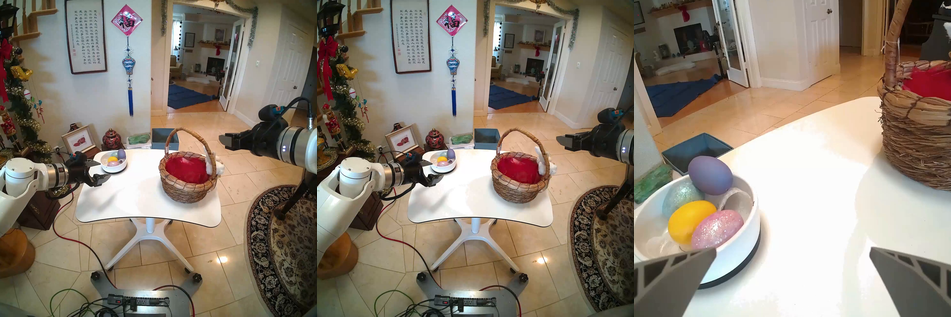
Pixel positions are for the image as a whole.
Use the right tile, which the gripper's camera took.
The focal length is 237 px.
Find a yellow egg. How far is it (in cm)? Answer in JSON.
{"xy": [689, 220], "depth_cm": 23.2}
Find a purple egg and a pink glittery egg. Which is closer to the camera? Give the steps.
Purple egg: pixel (709, 173), depth ≈ 25.1 cm
Pink glittery egg: pixel (717, 230), depth ≈ 21.6 cm
Depths: 21.6 < 25.1
Closer to the camera: pink glittery egg
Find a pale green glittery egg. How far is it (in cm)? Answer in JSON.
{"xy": [681, 196], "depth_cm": 25.9}
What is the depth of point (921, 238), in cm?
25.1
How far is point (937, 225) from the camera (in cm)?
26.1
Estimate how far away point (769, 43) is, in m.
2.971
